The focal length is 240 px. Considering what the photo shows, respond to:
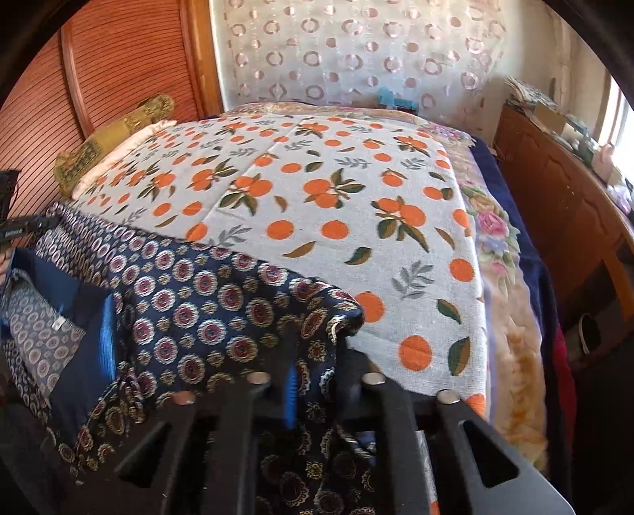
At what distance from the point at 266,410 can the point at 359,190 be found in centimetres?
21.0

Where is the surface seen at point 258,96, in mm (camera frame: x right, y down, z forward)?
(-541, -1698, 1889)

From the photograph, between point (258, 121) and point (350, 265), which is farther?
point (258, 121)

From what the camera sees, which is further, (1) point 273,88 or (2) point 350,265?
(1) point 273,88

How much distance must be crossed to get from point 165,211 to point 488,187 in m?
1.051

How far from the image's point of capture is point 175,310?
0.139 m

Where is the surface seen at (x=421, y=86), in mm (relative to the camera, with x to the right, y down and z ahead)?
(900, -1551, 1470)

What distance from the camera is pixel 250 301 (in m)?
0.143

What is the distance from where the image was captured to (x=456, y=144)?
99.6 cm

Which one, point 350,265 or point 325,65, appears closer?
point 350,265

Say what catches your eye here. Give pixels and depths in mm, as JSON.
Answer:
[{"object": "orange-print cover", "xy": [317, 206], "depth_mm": 213}]

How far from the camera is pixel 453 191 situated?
23.5cm

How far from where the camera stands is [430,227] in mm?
198

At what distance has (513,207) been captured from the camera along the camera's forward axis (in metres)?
0.687

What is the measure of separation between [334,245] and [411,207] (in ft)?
0.300

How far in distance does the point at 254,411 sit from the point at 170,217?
22.4cm

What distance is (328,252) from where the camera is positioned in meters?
0.181

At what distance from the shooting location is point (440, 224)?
0.201 metres
